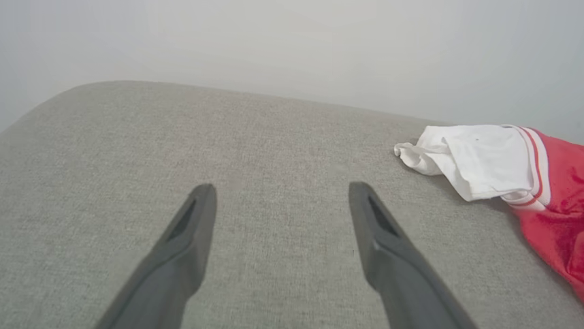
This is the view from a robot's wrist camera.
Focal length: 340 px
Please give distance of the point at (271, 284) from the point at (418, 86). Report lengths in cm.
roughly 52.7 cm
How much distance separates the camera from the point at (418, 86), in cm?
roughly 61.9 cm
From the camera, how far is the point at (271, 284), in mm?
roughly 210 mm
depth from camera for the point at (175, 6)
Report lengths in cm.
roughly 51.4 cm
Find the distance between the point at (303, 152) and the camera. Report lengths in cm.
roughly 30.4 cm
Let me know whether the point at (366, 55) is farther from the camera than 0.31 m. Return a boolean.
true
